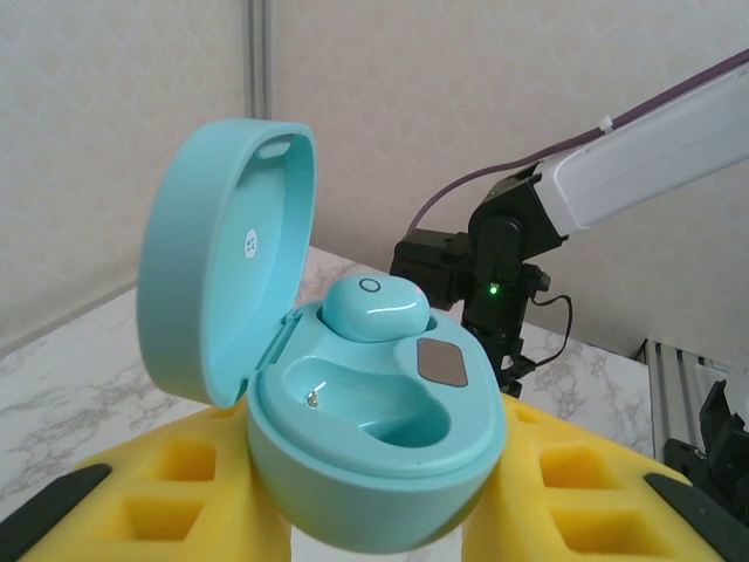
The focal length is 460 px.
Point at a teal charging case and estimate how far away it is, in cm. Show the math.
Position in the image: (376, 445)
Endpoints: (166, 174), (449, 529)
Span in pixels = √((449 - 166)² + (529 - 174)²) = 454 px
Actual span ≈ 6.8 cm
Depth = focal length × actual span / span in pixels = 460 × 6.8 / 454 = 6.9 cm
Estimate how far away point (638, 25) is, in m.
0.546
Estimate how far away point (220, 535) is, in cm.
5.4
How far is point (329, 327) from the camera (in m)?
0.096
